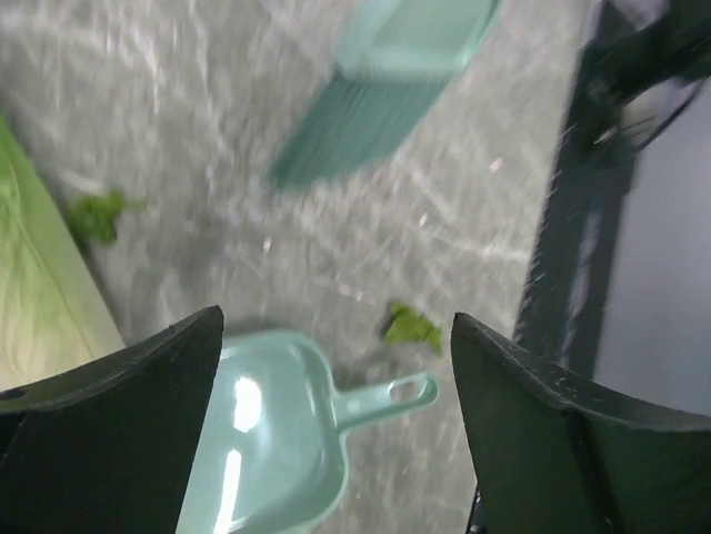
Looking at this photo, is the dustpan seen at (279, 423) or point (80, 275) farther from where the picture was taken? dustpan seen at (279, 423)
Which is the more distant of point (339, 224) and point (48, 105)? point (339, 224)
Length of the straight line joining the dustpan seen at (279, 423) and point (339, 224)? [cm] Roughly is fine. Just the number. 16
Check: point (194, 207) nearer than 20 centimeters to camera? no
